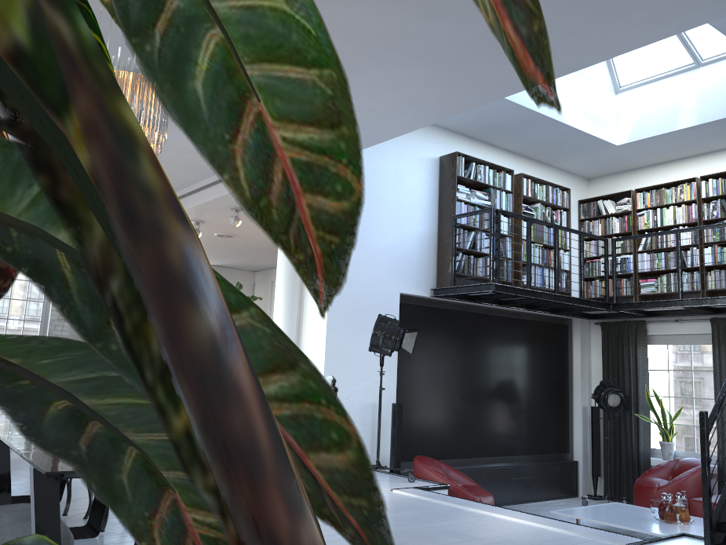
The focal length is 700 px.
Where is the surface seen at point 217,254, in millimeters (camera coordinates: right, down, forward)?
(-2614, -321, 12571)

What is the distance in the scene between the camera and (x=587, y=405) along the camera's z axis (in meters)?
9.77

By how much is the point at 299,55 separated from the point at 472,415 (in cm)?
806

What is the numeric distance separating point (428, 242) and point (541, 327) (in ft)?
7.91

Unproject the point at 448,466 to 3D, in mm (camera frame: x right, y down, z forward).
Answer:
(901, 2040, 7373)

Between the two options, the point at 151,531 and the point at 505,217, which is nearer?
the point at 151,531

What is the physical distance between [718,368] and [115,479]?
8.75m

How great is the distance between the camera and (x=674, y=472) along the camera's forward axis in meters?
8.30

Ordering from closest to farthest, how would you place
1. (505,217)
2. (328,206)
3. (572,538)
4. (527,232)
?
(328,206) → (572,538) → (527,232) → (505,217)

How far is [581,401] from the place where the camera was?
9684 mm

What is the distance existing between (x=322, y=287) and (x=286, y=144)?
196mm

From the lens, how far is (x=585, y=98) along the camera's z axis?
8458 millimetres

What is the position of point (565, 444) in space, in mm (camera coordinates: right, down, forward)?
(2774, 2356, 9565)

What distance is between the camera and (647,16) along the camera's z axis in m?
4.38

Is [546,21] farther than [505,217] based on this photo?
No

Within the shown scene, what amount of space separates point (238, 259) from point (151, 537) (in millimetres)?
12111

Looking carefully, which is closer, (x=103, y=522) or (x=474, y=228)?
(x=103, y=522)

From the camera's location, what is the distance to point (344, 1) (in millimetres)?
4392

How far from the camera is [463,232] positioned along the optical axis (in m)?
8.19

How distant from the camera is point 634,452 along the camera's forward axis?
9131 millimetres

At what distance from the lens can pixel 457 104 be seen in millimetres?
5974

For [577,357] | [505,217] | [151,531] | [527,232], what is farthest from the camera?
[577,357]

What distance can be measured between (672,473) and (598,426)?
125cm
